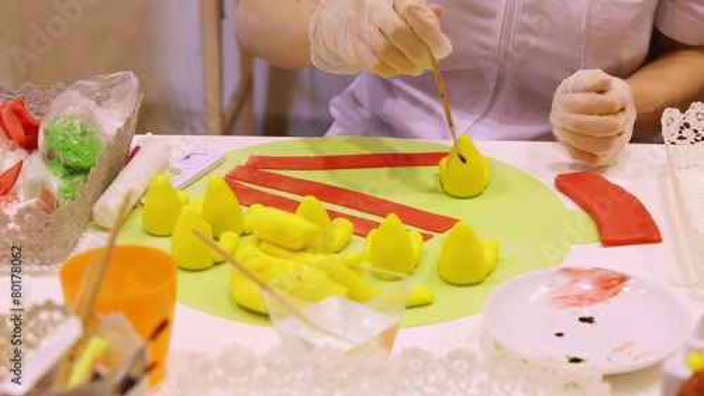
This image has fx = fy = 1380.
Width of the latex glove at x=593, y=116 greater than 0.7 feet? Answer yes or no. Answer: No
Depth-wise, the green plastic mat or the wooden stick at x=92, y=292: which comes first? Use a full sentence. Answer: Comparing the green plastic mat with the wooden stick at x=92, y=292, the nearer to the camera is the wooden stick.
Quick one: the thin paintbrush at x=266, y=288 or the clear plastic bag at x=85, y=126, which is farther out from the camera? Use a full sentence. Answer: From the camera's viewpoint, the farther of the clear plastic bag at x=85, y=126 and the thin paintbrush at x=266, y=288 is the clear plastic bag.
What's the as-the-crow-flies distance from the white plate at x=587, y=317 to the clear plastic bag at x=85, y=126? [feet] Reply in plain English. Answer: Straight-line distance, the white plate at x=587, y=317 to the clear plastic bag at x=85, y=126: 1.6 feet.
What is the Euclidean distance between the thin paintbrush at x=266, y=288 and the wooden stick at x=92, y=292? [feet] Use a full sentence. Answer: The distance separating the thin paintbrush at x=266, y=288 and the wooden stick at x=92, y=292 is roughly 0.6 feet.
